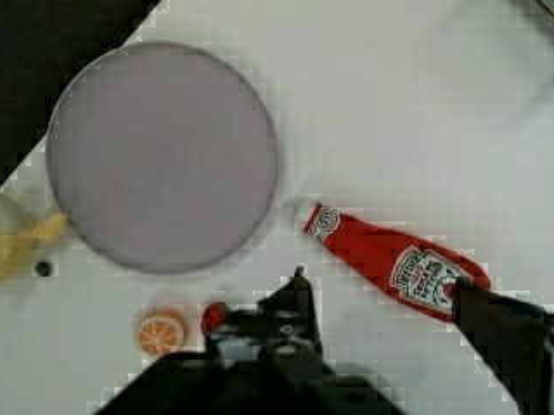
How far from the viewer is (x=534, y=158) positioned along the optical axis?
23.14 inches

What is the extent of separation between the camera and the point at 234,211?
0.570m

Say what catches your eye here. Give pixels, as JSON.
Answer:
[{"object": "ketchup bottle", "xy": [395, 263]}]

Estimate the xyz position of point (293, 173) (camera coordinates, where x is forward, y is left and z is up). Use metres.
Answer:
(0.565, -0.017, 0.036)

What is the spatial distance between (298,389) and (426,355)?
538 mm

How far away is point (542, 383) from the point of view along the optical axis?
0.125m

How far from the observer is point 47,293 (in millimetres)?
569

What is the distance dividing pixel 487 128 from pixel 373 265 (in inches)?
7.89

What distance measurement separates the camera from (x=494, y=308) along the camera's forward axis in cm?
15.4

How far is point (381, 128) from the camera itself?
22.66 inches

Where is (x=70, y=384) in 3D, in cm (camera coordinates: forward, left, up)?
(57.0, 21.8, -18.7)

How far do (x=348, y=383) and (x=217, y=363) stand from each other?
32mm

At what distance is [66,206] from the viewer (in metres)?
0.542

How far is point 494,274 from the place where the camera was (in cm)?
58.5

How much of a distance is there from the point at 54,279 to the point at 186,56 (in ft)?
0.895
